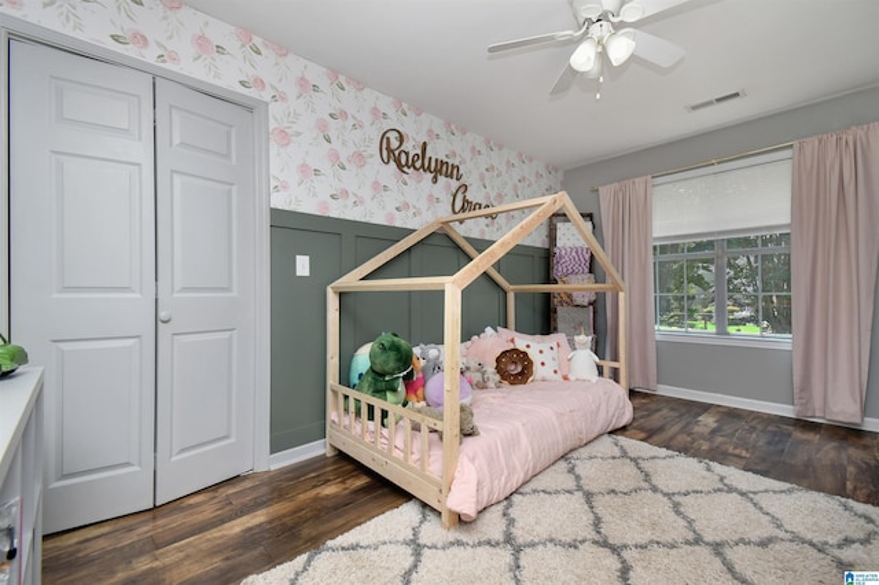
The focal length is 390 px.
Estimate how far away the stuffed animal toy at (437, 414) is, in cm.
177.4
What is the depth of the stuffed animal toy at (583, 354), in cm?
286.7
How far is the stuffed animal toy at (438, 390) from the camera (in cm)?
217.9
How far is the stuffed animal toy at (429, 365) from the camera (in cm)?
248.6
